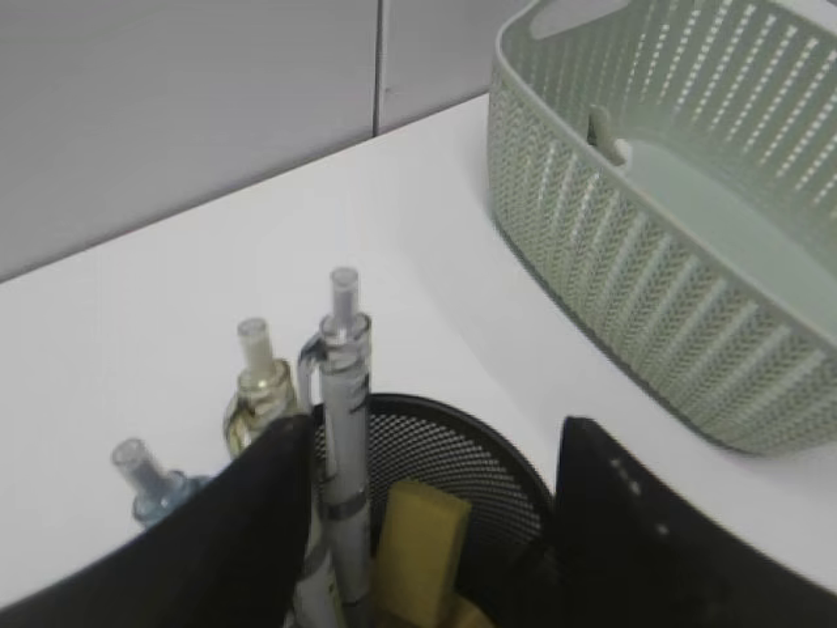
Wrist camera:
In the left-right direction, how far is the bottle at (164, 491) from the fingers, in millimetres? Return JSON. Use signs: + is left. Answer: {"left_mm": 48}
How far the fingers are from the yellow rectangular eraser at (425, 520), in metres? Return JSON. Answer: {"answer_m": 0.050}
